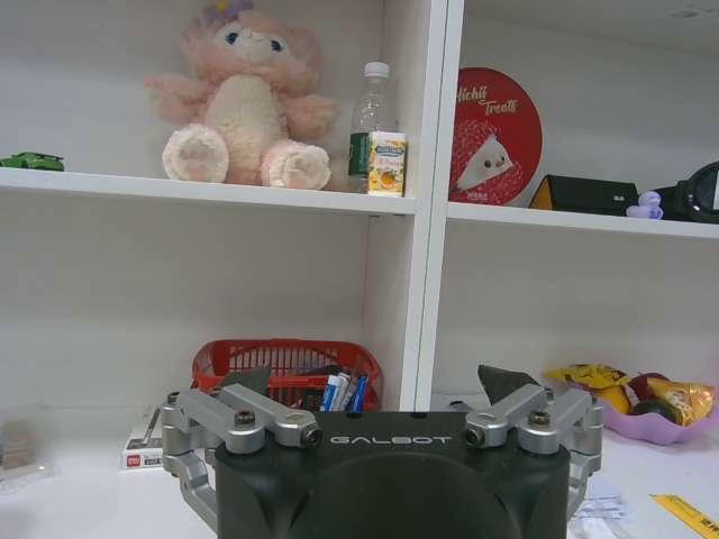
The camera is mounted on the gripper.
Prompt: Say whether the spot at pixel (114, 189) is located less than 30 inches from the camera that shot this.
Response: Yes.

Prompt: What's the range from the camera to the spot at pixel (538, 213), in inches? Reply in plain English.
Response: I'd estimate 20.7 inches.

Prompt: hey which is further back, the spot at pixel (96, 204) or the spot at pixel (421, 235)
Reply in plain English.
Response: The farther one is the spot at pixel (96, 204).

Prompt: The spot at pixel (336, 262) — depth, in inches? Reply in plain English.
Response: Looks like 28.7 inches.

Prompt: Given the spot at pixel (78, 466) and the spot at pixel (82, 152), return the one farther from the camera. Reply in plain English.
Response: The spot at pixel (82, 152) is more distant.

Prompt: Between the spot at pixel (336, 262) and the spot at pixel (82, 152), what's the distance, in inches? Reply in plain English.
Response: ~16.2 inches

